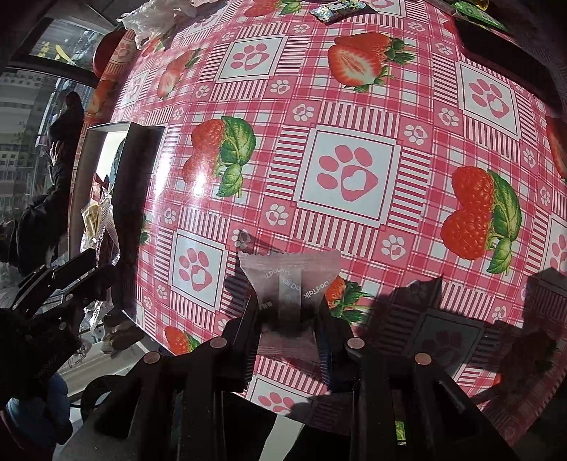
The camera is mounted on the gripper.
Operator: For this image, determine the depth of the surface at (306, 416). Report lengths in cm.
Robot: Approximately 18 centimetres.
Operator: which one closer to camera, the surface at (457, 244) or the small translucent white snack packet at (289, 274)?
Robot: The small translucent white snack packet at (289, 274).
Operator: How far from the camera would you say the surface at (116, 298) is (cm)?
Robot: Approximately 27 centimetres.
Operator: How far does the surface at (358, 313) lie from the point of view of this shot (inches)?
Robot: Approximately 6 inches.
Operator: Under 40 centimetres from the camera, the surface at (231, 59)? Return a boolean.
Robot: True
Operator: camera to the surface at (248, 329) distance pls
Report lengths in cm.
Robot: Approximately 8 centimetres.
